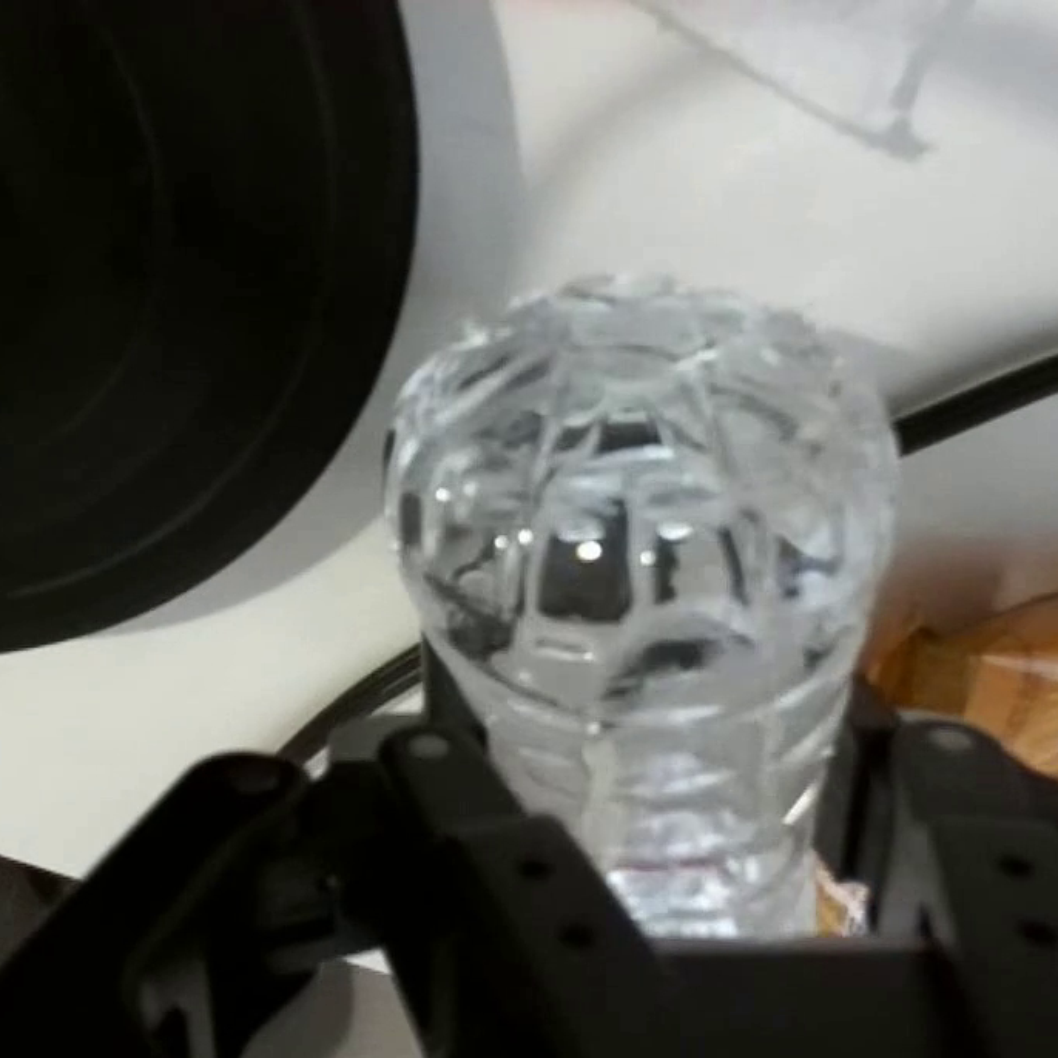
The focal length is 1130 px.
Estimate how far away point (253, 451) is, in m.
0.164
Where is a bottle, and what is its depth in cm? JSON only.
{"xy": [645, 449], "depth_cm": 13.5}
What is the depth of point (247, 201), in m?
0.144
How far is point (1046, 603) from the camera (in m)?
0.203
